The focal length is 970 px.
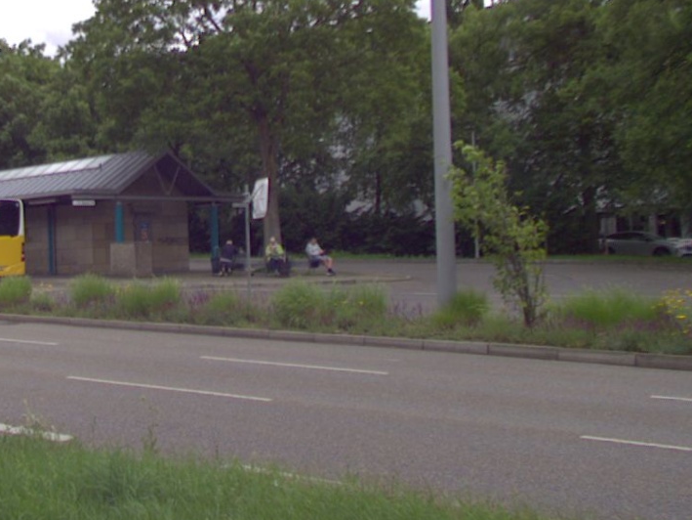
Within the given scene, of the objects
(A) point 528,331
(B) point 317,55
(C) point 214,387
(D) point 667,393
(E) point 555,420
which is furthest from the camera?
(B) point 317,55

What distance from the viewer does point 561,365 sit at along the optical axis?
47.1 ft

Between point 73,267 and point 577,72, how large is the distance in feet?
83.8

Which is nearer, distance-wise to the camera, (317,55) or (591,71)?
(317,55)

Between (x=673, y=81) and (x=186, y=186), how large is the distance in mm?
18039

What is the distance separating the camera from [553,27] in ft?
161

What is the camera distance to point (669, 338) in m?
14.9

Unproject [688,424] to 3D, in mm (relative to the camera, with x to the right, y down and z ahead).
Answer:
(2848, 1382, 9490)

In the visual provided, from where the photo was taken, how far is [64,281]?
34.3 metres

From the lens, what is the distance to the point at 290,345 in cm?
1652

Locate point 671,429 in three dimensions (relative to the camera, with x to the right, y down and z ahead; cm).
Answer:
(263, 138, 920)

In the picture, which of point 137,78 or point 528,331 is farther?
point 137,78

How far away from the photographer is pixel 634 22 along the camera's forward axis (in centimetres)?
3827

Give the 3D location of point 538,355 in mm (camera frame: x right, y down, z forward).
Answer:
(2615, 1312, 15067)

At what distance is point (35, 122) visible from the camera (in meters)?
68.4

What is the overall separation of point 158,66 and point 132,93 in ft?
6.26

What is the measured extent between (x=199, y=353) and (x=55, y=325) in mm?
6165

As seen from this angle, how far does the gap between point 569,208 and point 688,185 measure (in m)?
6.07

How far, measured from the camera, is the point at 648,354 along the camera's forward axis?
14.5 meters

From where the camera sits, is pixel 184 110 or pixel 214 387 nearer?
pixel 214 387

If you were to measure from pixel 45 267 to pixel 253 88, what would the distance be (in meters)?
11.2

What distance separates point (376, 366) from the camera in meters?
13.7

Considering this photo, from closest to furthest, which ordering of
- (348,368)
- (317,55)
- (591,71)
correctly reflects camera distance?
(348,368) < (317,55) < (591,71)
